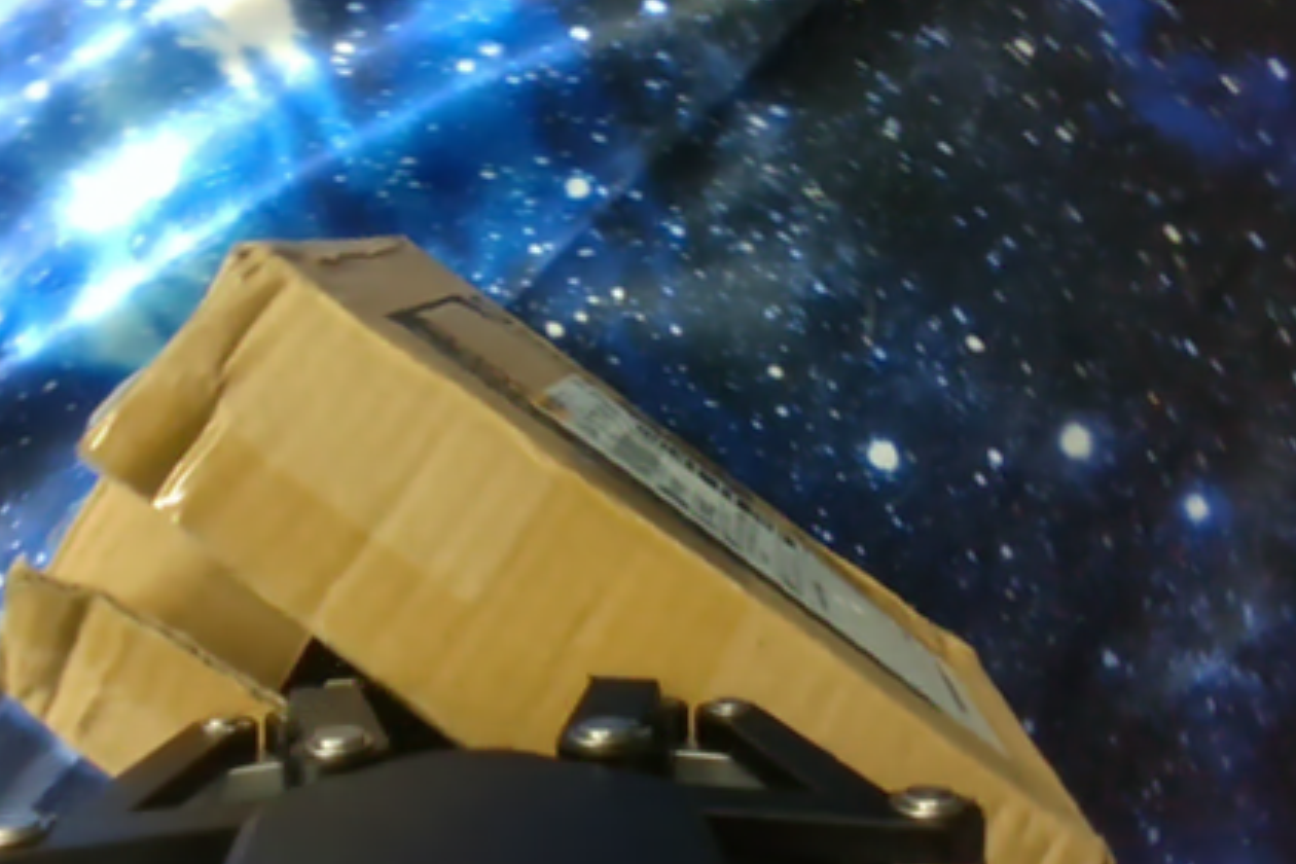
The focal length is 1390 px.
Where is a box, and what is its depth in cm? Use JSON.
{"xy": [458, 513], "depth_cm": 28.1}
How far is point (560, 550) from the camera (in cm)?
28.0
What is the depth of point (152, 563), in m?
0.288
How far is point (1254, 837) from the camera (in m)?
0.396
